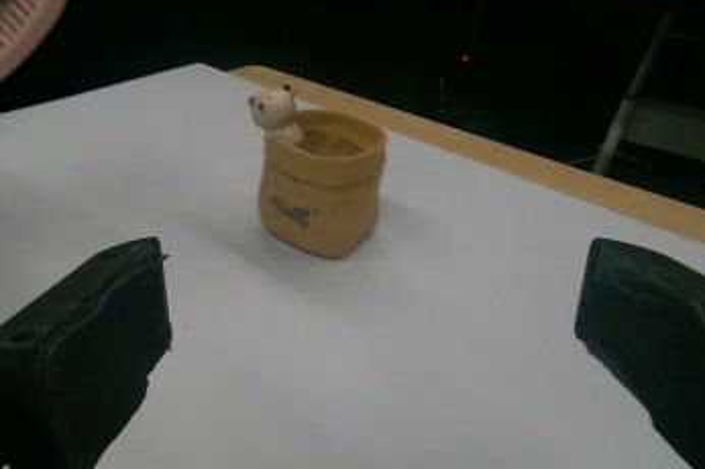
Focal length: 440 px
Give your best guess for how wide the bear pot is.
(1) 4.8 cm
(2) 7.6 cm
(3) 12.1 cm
(2) 7.6 cm
